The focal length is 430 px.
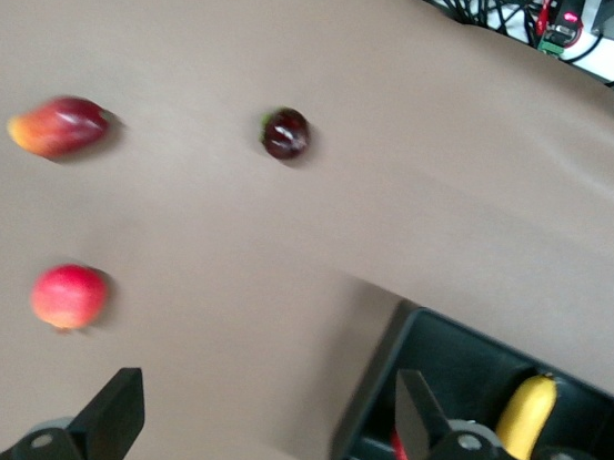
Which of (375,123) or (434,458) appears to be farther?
(375,123)

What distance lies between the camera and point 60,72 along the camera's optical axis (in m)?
0.55

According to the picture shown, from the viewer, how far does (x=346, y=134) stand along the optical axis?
547mm

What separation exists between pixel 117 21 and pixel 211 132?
0.627 feet

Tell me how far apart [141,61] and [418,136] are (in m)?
0.37

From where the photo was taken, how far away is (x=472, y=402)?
0.56m

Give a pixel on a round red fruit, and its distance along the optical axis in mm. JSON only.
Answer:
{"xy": [70, 297], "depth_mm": 502}

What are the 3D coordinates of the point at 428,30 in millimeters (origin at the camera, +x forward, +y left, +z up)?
(539, -151, 250)

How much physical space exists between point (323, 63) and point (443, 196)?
22.7 cm

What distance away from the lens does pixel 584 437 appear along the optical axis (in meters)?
0.56

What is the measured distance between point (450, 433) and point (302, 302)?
450mm

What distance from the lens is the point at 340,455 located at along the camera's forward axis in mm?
472

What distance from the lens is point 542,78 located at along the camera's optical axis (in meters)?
0.54

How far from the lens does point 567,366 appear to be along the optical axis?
551mm

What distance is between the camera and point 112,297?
22.17 inches

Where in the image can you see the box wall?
[375,404]

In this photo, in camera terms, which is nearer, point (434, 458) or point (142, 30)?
point (434, 458)

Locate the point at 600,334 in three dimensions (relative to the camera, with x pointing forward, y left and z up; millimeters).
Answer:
(548, -370, -132)

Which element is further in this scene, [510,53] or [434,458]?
[510,53]
